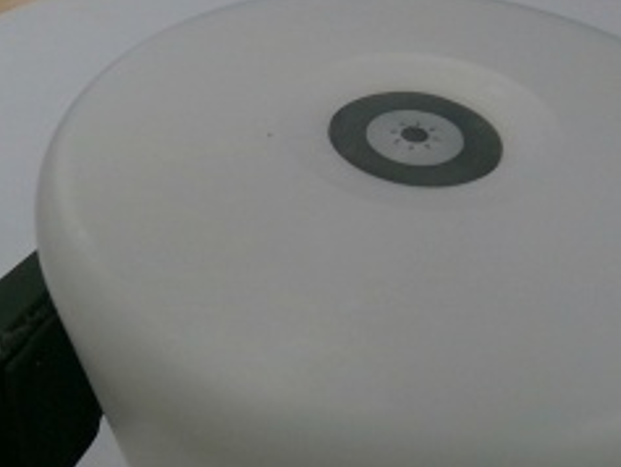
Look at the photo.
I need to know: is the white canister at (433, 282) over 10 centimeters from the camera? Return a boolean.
False

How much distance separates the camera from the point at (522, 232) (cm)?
6.1 centimeters

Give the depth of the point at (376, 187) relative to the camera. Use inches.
2.6 inches

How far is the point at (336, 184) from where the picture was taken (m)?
0.066 meters

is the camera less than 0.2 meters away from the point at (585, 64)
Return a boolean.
True

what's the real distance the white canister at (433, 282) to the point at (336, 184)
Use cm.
1.7 centimeters

